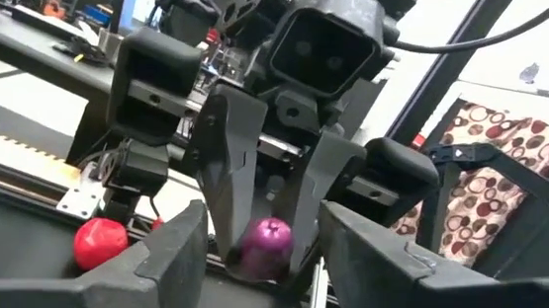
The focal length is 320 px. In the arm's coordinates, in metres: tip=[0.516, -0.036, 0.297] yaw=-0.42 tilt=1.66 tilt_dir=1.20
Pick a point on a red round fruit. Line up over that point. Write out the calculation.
Red round fruit: at (101, 239)
Going straight down, the gripper lands at: (254, 231)
Error right in the picture ≈ -0.090 m
Error up in the picture ≈ 0.273 m (measured parallel to the ground, though from here the point appears below the landing spot)
Picture right, in the arm's axes = (cos(yaw), sin(yaw)) = (cos(-0.42), sin(-0.42)) = (0.913, -0.408)
Picture up, in the arm's axes = (-sin(yaw), cos(yaw)) = (0.408, 0.913)
Move = error right * picture right + error up * picture up = -0.090 * (0.913, -0.408) + 0.273 * (0.408, 0.913) = (0.029, 0.286) m
New position = tip + move = (0.516, -0.036) + (0.029, 0.286) = (0.545, 0.250) m
Length of the move = sqrt(0.029^2 + 0.286^2) = 0.287 m
Lined up to begin with (within 0.02 m)? 0.287 >= 0.02, so no
